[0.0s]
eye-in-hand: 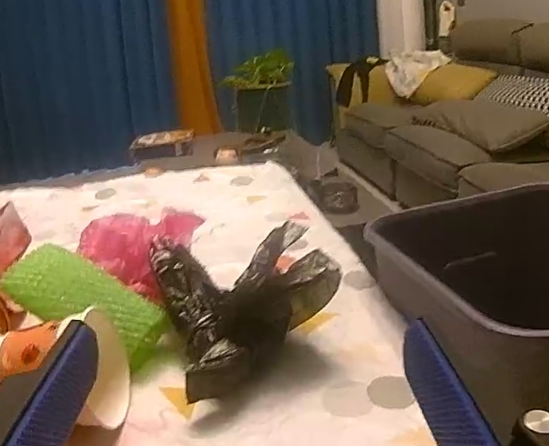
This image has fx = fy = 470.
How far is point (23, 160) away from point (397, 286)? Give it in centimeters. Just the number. 336.7
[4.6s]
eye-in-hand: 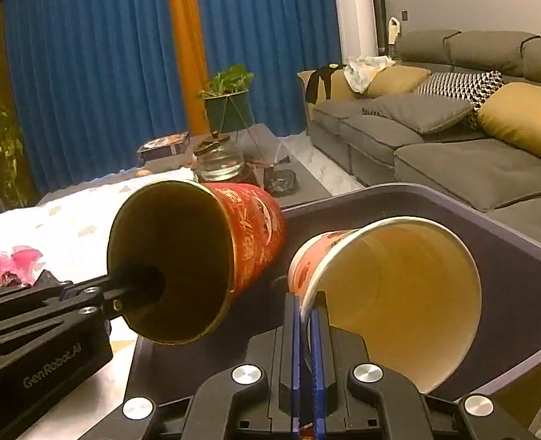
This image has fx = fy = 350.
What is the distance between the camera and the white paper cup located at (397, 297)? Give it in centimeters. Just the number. 15.2
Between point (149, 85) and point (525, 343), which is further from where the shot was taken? point (149, 85)
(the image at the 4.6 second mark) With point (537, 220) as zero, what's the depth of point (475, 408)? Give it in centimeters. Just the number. -66.5
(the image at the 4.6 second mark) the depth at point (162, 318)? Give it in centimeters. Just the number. 15.8
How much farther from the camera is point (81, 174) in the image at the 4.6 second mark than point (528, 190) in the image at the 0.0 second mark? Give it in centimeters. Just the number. 264.4
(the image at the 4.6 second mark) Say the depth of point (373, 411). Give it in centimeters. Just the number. 6.9
